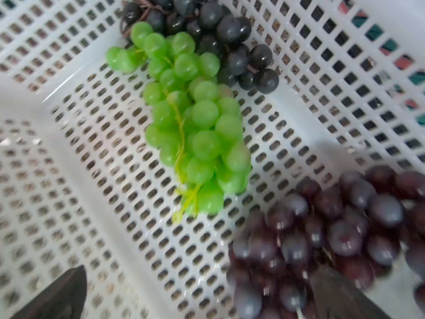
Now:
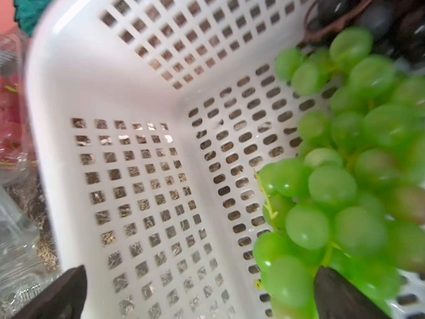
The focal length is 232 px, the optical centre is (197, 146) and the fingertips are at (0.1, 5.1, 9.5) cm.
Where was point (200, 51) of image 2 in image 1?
[44, 55]
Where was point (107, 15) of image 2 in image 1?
out of view
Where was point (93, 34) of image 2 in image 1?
out of view
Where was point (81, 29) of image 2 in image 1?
out of view
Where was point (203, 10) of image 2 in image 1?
[35, 21]
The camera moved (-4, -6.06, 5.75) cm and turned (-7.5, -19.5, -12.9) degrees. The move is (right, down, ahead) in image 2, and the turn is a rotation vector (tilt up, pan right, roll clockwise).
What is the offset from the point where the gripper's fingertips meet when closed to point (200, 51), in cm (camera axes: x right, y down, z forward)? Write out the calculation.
Match in image 1: (44, 55)
Lens distortion: small
With the camera's turn undone = (44, 55) rotated by (7.5, 19.5, 12.9) degrees = (157, 11)
Shift in x = 157 − 200 = -43 px
Pixels from centre = 157 − 197 = -40 px
Depth = (focal length × move right − pixels from centre × move ahead) ÷ shift = (232 × (-4) − (-40) × 5.75) ÷ (-43) = (-928 − (-230)) ÷ (-43) = -698 ÷ (-43) = 16.2 cm
Right of the camera ≈ 0.2 cm
Down from the camera ≈ -6.2 cm
From the fingertips = (right, down, depth) − fingertips = (0.2, -6.2, 16.2) − (0.1, 5.1, 9.5) = (0.1, -11.3, 6.7) cm
Between the fingers? no
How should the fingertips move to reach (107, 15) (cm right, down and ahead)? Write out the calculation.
Match in image 1: out of view, so can't triangulate
Depth by eye ≈ 12.7 cm
Right of the camera ≈ -5.0 cm
Down from the camera ≈ -6.7 cm
From the fingertips = (right, down, depth) − fingertips = (-5.0, -6.7, 12.7) − (0.1, 5.1, 9.5) = (-5.1, -11.8, 3.2) cm
Between the fingers? no
